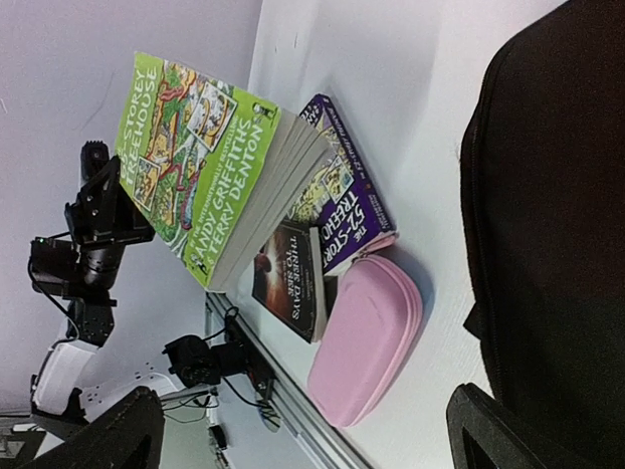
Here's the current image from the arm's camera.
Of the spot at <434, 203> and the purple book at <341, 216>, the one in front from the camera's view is the spot at <434, 203>.
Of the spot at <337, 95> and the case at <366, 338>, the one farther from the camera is the spot at <337, 95>.
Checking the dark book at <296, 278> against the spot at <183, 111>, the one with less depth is the spot at <183, 111>.
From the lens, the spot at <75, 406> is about 0.440 m away.
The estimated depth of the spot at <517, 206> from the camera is 0.164 m.
